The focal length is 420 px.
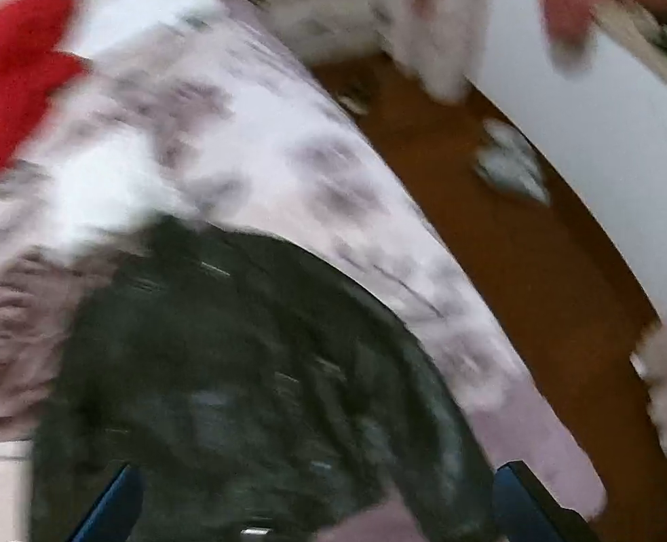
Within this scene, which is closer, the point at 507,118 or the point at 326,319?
the point at 326,319

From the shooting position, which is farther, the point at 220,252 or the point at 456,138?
the point at 456,138

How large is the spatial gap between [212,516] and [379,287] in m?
0.42

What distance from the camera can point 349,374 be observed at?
0.57 m

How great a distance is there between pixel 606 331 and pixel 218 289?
3.876ft

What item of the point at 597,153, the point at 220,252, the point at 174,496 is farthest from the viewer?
the point at 597,153

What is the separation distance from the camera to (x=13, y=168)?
872mm

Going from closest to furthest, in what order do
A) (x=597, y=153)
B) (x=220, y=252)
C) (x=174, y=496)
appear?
(x=174, y=496)
(x=220, y=252)
(x=597, y=153)

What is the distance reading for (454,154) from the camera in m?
1.52

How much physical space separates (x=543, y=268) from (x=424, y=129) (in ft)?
2.30

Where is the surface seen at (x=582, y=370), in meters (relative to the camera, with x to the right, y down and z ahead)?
(0.752, 0.263, 1.092)

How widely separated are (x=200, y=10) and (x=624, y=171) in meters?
1.44

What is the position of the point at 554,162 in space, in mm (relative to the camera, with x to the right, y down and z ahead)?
(802, -429, 1382)

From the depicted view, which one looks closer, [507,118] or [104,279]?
[104,279]

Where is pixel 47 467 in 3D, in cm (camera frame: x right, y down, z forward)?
(-44.0, 28.1, 48.9)

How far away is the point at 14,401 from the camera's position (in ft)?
1.84

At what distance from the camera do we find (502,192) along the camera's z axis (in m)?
1.42

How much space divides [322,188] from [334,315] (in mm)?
261

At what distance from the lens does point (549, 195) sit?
1418 millimetres

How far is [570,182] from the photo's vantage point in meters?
1.34

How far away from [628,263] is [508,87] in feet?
2.55

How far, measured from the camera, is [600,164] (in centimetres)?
116.8

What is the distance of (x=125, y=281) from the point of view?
0.65 m
